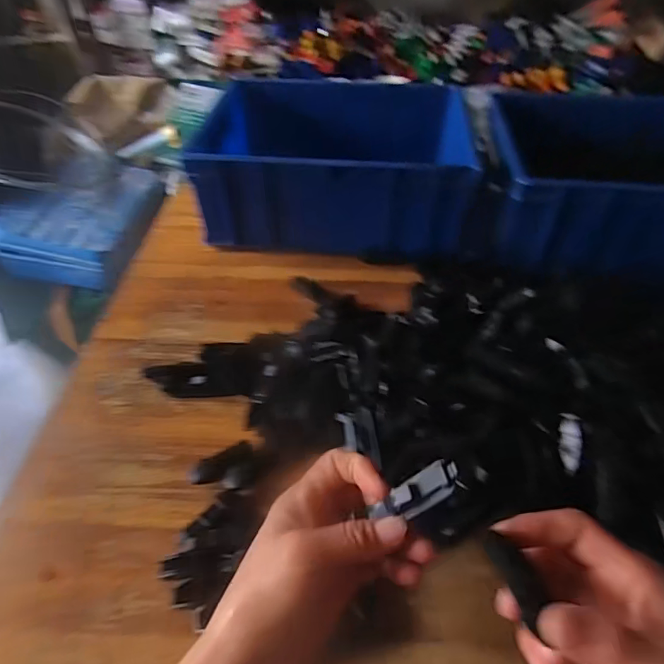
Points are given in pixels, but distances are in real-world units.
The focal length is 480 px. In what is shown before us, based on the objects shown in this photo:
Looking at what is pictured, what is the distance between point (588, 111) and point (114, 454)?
73.7cm

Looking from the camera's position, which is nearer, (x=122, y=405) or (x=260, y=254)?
(x=122, y=405)

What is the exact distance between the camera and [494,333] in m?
0.426

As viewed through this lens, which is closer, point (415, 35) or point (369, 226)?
point (369, 226)

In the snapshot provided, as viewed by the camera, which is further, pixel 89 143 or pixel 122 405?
pixel 89 143

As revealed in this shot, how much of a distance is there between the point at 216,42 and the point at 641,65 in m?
1.488

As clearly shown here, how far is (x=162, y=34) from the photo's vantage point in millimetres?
1752

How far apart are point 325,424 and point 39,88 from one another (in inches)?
71.49

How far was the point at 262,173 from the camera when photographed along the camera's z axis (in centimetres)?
55.4

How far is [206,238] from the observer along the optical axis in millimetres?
627

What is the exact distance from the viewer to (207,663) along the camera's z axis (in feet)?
0.723

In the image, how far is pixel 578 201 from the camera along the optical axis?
1.655 feet

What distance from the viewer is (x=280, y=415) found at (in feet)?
1.356

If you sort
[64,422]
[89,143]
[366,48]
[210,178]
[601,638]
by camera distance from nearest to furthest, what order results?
[601,638] → [64,422] → [210,178] → [89,143] → [366,48]

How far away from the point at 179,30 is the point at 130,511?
187.4cm

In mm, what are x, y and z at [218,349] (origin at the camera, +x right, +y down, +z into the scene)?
(-112, 17, 472)

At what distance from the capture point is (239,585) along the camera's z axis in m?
0.239

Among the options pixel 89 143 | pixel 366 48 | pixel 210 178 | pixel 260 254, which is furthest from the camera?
pixel 366 48

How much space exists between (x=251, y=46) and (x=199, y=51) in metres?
0.208

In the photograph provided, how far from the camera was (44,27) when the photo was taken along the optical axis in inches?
65.67

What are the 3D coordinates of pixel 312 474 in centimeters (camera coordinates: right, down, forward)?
(-1.1, 8.1, 27.3)

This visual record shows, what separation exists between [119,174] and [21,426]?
3.414ft

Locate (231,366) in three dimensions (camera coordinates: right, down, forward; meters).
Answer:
(-0.095, 0.033, 0.454)
